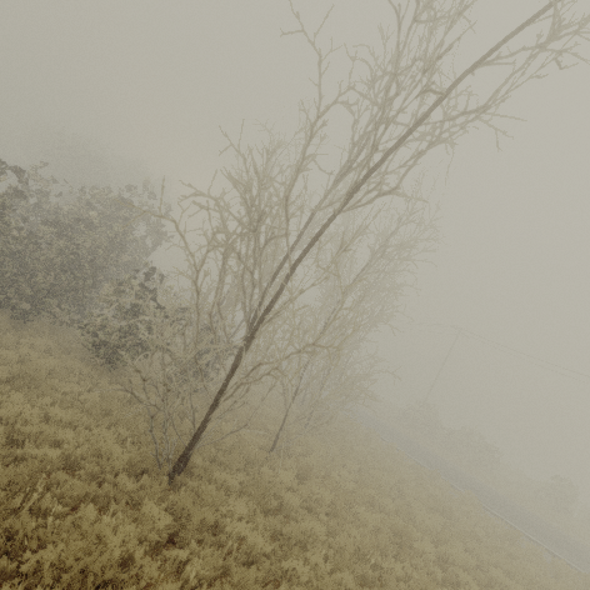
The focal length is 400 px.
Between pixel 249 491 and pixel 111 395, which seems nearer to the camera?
pixel 249 491

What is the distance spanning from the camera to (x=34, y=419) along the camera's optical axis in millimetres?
7696

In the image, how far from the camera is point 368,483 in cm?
1384

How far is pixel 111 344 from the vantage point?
12837 mm

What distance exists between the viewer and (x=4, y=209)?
12.9 m

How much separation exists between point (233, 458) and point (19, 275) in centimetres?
1046

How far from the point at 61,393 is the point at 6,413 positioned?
332 centimetres

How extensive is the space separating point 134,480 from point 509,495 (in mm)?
29150

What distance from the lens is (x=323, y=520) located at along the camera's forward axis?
938 cm

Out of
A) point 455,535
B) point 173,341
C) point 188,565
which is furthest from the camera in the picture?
point 455,535

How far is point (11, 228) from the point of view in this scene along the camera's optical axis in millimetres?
13693

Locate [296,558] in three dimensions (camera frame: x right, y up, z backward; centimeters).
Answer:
(4, -481, -680)

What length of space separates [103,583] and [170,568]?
1.14 metres

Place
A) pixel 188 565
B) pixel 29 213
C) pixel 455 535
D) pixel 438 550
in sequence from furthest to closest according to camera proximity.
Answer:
pixel 29 213 → pixel 455 535 → pixel 438 550 → pixel 188 565

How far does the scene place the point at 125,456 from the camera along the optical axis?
25.4 feet

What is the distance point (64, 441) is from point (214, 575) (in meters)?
3.90

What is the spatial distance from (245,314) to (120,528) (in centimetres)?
446

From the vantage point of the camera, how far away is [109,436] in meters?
8.46

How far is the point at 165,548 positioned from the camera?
6077 mm

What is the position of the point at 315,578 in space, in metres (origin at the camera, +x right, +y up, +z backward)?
(0.37, -5.00, -6.53)

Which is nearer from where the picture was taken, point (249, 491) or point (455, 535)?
point (249, 491)

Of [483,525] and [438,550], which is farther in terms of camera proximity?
[483,525]

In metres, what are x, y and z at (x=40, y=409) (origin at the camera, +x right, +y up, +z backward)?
(-5.55, -2.56, -8.82)
